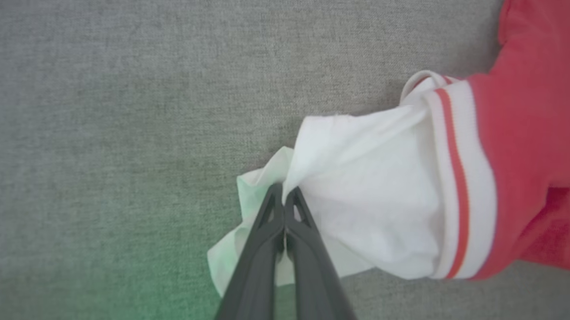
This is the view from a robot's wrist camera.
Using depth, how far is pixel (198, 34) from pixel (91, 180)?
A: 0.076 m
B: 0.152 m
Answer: A
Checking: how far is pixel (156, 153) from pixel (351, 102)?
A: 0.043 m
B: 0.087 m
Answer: B
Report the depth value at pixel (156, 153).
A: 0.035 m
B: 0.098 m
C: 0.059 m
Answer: B
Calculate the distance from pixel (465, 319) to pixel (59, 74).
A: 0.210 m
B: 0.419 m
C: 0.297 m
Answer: A
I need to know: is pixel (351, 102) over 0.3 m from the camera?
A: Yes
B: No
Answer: B
